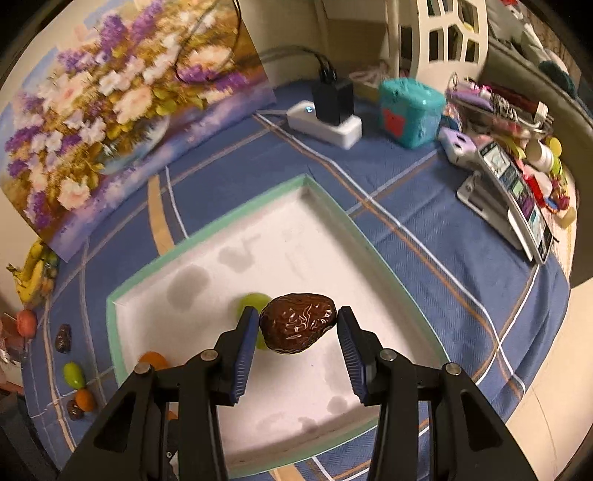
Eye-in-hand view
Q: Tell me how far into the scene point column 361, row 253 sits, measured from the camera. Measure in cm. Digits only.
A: 19.9
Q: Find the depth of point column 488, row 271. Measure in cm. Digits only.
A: 17.0
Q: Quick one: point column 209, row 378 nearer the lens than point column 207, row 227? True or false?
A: true
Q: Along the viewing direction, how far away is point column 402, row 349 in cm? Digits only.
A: 16.2
